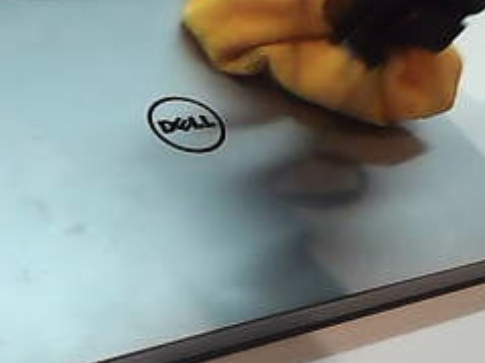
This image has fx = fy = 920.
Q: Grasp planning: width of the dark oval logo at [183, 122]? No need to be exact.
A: About 4 centimetres.
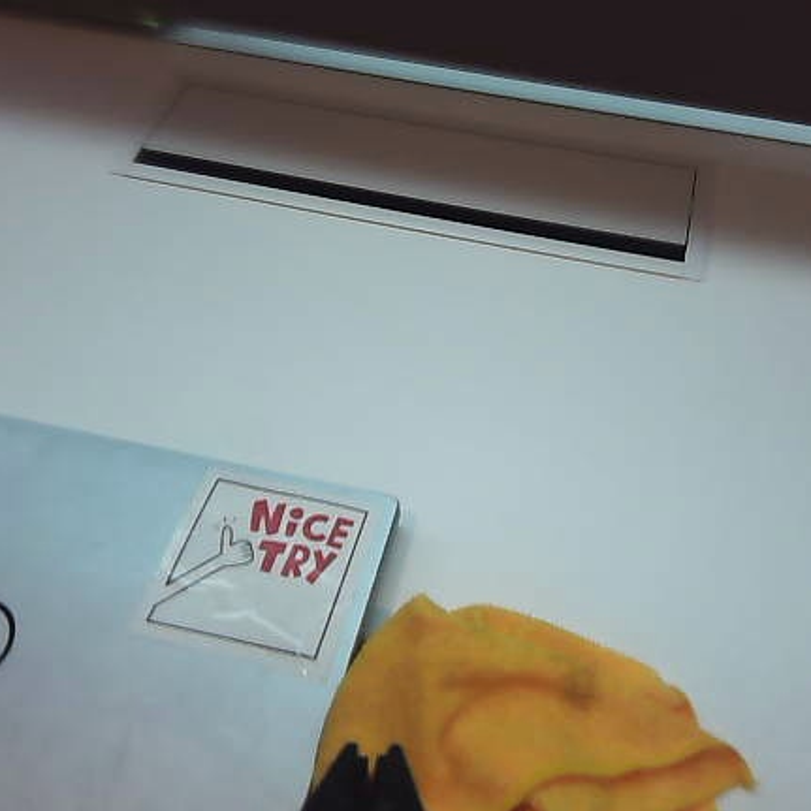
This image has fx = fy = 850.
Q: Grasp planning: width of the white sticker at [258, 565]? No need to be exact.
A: About 8 centimetres.
